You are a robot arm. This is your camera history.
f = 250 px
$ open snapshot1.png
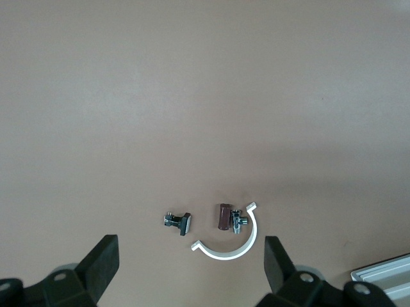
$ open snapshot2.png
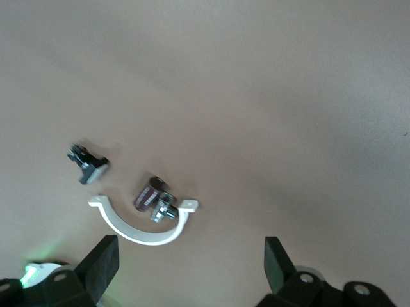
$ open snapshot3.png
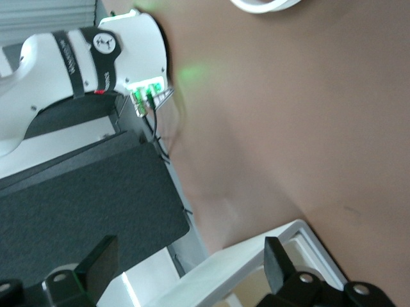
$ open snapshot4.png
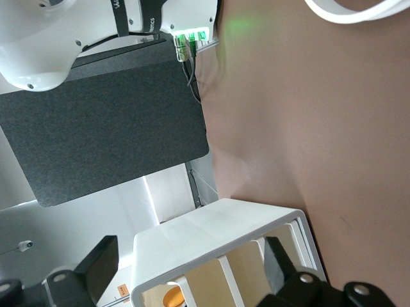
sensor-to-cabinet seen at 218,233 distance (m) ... 0.424
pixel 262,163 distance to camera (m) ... 0.502
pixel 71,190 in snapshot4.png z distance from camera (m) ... 2.646
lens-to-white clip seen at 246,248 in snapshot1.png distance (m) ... 0.627
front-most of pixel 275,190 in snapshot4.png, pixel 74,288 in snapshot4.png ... pixel 74,288 in snapshot4.png
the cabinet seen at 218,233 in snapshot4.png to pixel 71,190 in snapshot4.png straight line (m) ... 2.679
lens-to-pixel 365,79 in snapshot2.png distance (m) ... 0.294
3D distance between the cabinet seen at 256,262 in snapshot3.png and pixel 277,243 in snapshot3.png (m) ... 0.195
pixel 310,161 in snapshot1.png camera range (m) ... 0.620
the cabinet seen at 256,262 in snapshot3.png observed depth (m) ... 0.313
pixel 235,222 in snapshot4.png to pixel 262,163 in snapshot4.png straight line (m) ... 0.131
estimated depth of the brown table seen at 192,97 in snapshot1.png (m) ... 0.602
